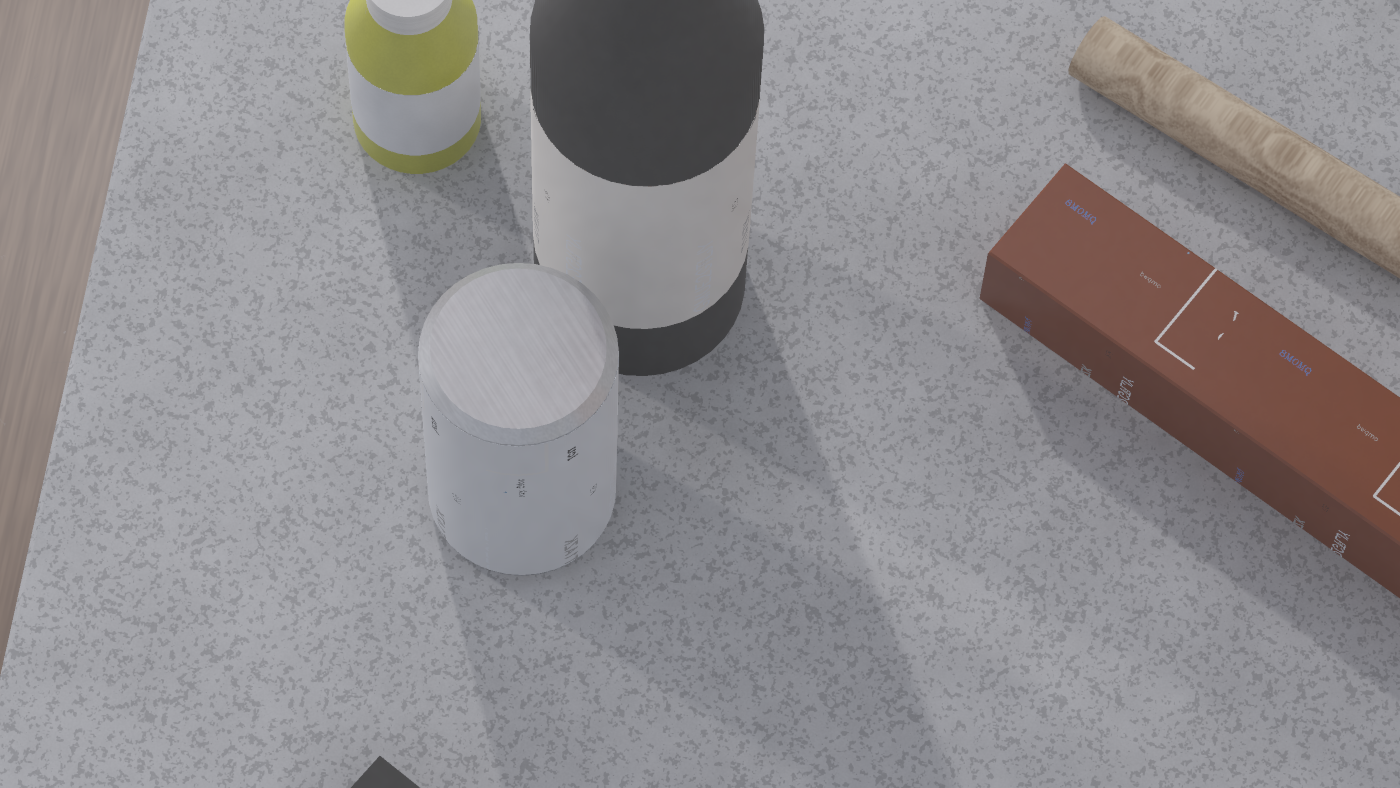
Does the can measure wider than 0.1 m across? (Y/N)
N
